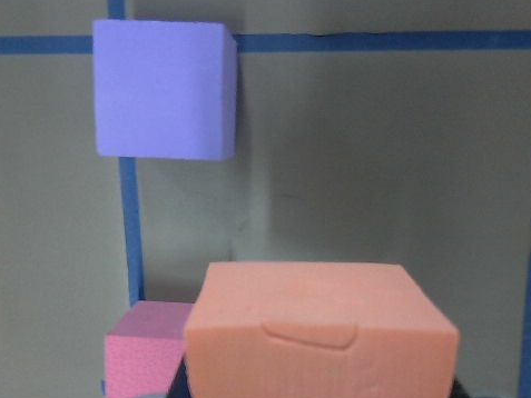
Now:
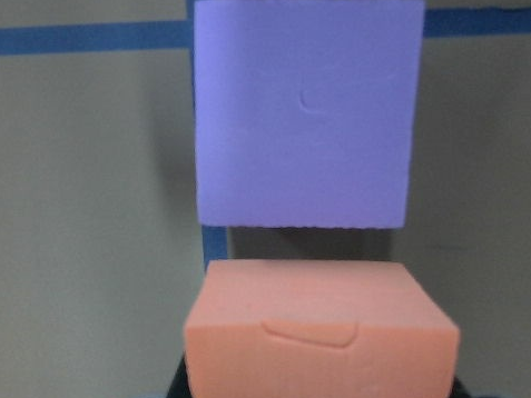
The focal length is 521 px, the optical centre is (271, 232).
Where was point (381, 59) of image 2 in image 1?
[198, 57]
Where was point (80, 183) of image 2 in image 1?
[31, 144]
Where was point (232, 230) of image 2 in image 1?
[135, 180]
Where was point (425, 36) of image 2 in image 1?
[263, 50]
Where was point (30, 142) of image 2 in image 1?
out of view
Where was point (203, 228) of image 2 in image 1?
[115, 178]
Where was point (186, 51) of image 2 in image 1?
hidden
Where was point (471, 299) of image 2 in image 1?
[303, 236]
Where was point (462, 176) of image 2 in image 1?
[292, 146]
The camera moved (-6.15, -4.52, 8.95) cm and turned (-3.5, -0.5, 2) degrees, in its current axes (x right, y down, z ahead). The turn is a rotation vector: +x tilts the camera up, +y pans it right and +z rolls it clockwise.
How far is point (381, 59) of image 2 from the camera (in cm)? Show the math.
In image 1: (198, 57)
Lens distortion: small
Without the rotation = (198, 57) rotated by (3.5, 0.5, -2) degrees = (194, 24)
Disparity in x = 194 − 381 = -187 px
Pixels from centre = 194 − 271 = -77 px
Depth = (focal length × move right − pixels from centre × move ahead) ÷ disparity = (521 × (-6.15) − (-77) × 8.95) ÷ (-187) = (-3204.15 − (-689.15)) ÷ (-187) = -2515 ÷ (-187) = 13.4 cm
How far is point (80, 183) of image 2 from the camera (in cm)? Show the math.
In image 1: (31, 144)
Lens distortion: small
Without the rotation = (31, 144) rotated by (3.5, 0.5, -2) degrees = (30, 120)
Disparity in y = 120 − 183 = -63 px
Pixels from centre = 120 − 232 = -112 px
Depth = (focal length × move down − pixels from centre × move ahead) ÷ disparity = (521 × (-4.52) − (-112) × 8.95) ÷ (-63) = (-2354.92 − (-1002.4)) ÷ (-63) = -1352.52 ÷ (-63) = 21.5 cm
